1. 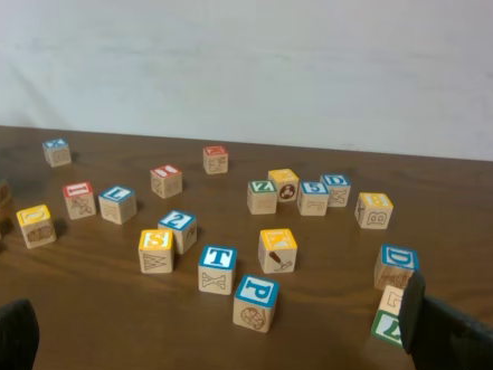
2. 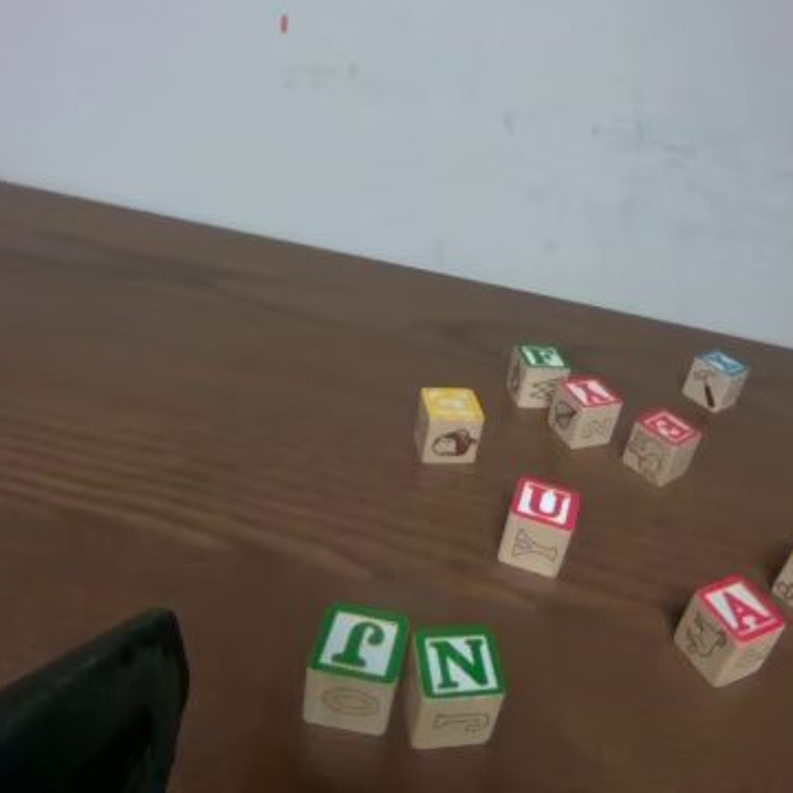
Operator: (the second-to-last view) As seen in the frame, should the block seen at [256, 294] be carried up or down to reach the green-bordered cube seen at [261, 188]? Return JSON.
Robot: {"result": "up"}
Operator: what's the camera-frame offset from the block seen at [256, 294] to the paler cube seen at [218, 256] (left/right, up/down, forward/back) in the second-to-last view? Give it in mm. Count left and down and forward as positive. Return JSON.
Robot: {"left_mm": 29, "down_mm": -24, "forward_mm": 36}
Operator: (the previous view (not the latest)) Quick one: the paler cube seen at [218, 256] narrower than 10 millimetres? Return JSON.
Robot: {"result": false}
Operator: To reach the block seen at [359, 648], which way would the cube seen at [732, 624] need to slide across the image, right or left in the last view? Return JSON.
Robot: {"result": "left"}
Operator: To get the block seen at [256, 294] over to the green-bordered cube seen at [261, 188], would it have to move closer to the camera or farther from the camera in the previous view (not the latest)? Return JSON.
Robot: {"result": "farther"}
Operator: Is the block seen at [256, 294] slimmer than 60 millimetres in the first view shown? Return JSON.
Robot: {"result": true}
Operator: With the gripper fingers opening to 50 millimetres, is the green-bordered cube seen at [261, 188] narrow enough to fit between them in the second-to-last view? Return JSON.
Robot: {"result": true}
